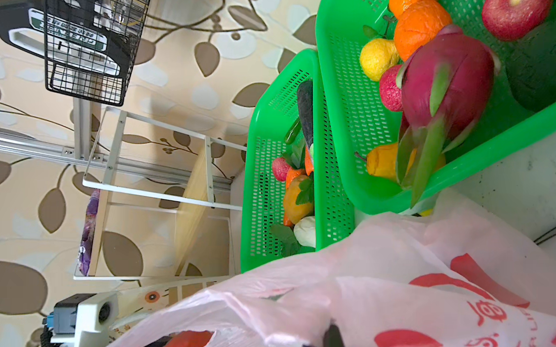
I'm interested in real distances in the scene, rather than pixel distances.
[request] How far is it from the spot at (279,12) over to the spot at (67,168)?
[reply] Looks like 29.0 inches.
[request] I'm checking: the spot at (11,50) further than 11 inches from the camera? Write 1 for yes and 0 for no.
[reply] 1
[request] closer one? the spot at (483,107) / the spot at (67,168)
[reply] The spot at (483,107) is closer.
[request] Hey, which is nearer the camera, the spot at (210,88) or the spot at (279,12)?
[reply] The nearer one is the spot at (279,12).
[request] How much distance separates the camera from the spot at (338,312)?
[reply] Depth: 4.3 inches.
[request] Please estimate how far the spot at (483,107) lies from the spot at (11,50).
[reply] It comes to 31.5 inches.
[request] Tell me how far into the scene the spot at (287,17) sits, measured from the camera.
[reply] It's 21.4 inches away.
